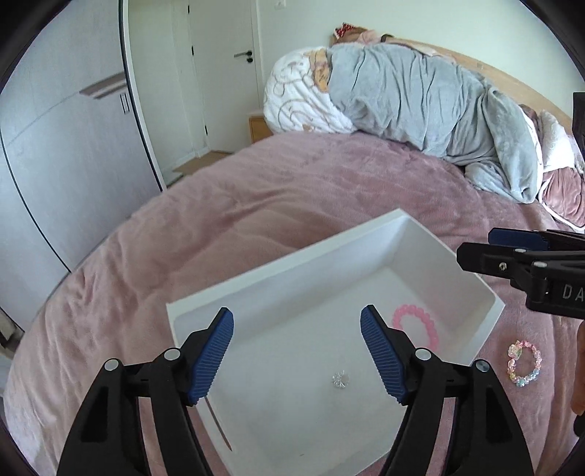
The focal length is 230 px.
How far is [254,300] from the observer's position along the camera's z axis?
0.205m

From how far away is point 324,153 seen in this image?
0.601m

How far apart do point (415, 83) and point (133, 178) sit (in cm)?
164.2

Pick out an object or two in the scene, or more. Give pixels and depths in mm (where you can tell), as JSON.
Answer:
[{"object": "pink bead bracelet", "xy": [415, 324]}, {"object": "white open box", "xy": [285, 267], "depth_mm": 203}, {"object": "grey blanket", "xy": [431, 106], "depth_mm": 534}, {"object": "room door", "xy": [227, 66], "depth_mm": 1370}, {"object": "white patterned duvet", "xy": [300, 99], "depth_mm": 656}, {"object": "thin wooden stick", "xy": [218, 425], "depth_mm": 125}]

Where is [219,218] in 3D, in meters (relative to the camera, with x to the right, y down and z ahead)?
(-0.136, -0.061, 0.386)

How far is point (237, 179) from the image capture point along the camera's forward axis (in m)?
0.472

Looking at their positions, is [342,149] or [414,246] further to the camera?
[342,149]

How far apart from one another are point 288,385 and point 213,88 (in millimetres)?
2318

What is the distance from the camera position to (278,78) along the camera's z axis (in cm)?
65.8

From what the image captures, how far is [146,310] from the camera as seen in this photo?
25.6 centimetres

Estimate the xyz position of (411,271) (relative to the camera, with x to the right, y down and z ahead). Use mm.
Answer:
(162, 26, 282)

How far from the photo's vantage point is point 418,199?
1.493 feet

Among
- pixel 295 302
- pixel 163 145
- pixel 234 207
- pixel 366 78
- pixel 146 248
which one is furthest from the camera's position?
pixel 163 145

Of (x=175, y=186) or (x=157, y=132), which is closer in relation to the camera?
(x=175, y=186)

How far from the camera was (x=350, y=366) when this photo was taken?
22.6cm

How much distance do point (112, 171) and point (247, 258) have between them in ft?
4.546

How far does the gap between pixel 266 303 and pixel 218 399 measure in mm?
124

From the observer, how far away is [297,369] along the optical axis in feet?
0.738
